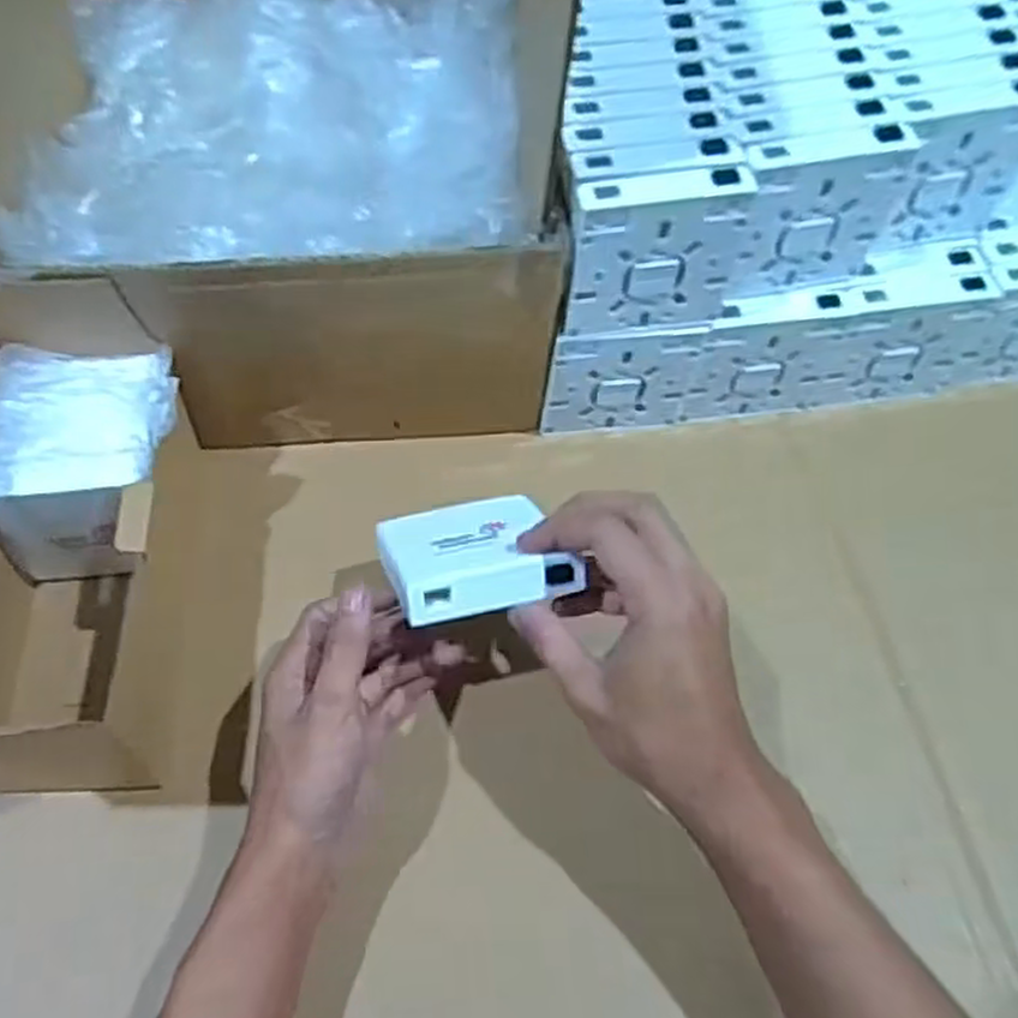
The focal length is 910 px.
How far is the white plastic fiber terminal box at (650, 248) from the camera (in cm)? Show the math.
Opposite edges: (570, 235), (758, 235)
Physical size ≈ 9.9 cm
Apparent size = 758 − 570 = 188 px
Depth = focal length × physical size ÷ apparent size = 910 × 9.9 ÷ 188 = 47.9 cm
